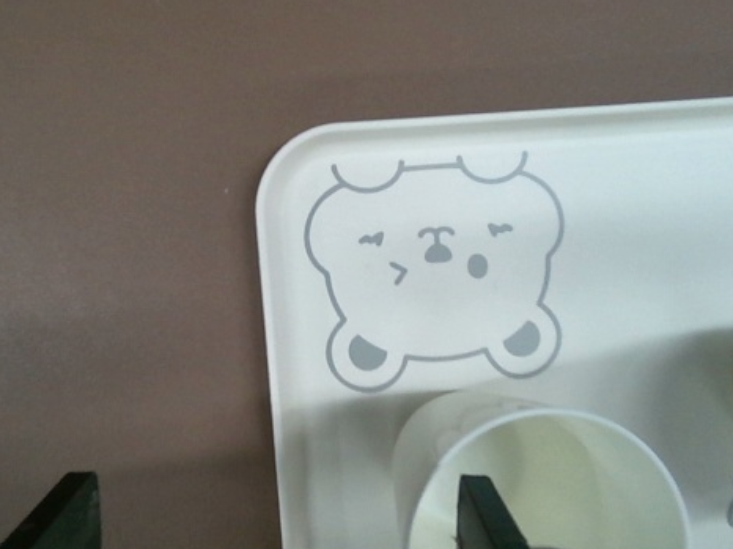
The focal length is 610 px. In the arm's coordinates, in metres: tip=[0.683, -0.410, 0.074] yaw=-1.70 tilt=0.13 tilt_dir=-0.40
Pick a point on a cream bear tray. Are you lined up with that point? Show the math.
Cream bear tray: pixel (585, 258)
Going straight down, the gripper lands at: (283, 446)
Offset right in the image ~ 0.123 m
Offset up in the image ~ 0.070 m
Image right, in the arm's axes = (cos(yaw), sin(yaw)) = (cos(-1.70), sin(-1.70)) = (-0.129, -0.992)
Image up, in the arm's axes = (-sin(yaw), cos(yaw)) = (0.992, -0.129)
Move = offset right * image right + offset up * image up = 0.123 * (-0.129, -0.992) + 0.070 * (0.992, -0.129) = (0.054, -0.131) m
New position = tip + move = (0.683, -0.410) + (0.054, -0.131) = (0.737, -0.541) m
Distance to move = sqrt(0.054**2 + (-0.131)**2) = 0.142 m
Lined up (within 0.02 m)? 0.142 >= 0.02, so no
